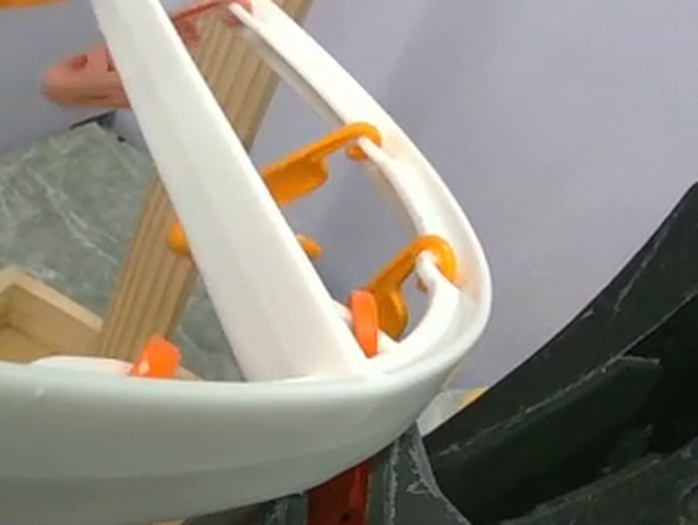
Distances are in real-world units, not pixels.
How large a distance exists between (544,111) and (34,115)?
47.8cm

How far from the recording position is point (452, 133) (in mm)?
806

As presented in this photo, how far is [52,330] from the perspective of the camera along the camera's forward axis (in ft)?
2.197

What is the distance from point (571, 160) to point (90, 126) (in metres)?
0.492

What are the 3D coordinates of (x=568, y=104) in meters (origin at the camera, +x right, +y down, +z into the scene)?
(0.186, -0.133, 0.744)

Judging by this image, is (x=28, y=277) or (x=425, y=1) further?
(x=425, y=1)

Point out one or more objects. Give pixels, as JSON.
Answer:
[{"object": "hanger", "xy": [16, 436]}]

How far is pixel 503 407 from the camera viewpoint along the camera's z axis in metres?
0.167

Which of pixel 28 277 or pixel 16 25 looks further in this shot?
pixel 16 25

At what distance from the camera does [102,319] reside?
66.7 cm

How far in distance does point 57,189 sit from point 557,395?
2.455ft

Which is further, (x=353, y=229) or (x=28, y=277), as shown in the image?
(x=353, y=229)

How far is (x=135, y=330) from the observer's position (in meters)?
0.612

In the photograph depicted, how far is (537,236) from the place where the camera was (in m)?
0.802

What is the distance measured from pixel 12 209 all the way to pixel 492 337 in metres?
0.460

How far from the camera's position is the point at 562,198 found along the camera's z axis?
0.777 m

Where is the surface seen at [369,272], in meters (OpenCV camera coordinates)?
(0.022, 0.011, 0.908)

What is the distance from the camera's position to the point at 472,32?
0.763 meters
